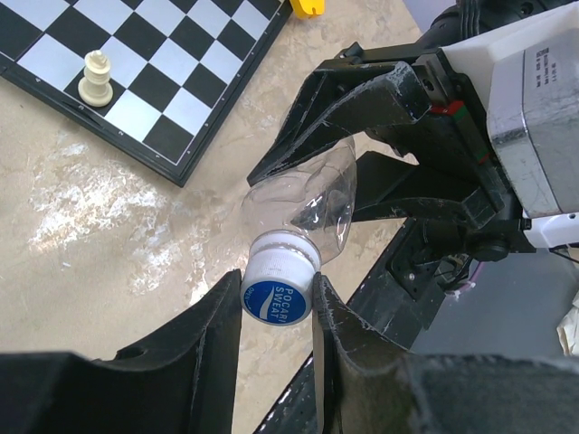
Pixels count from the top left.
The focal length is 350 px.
Against the bottle cap located at <284, 262>, in depth from the camera, the chessboard located at <185, 56> is farther.
In the image, the sideways direction away from the chessboard located at <185, 56> for the gripper is right.
To place the bottle cap located at <284, 262> at the chessboard located at <185, 56>, the robot would have to move it horizontally to the left in the image.
In this shot, the vertical image direction of the chessboard located at <185, 56> with respect to the bottle cap located at <284, 262> is up.
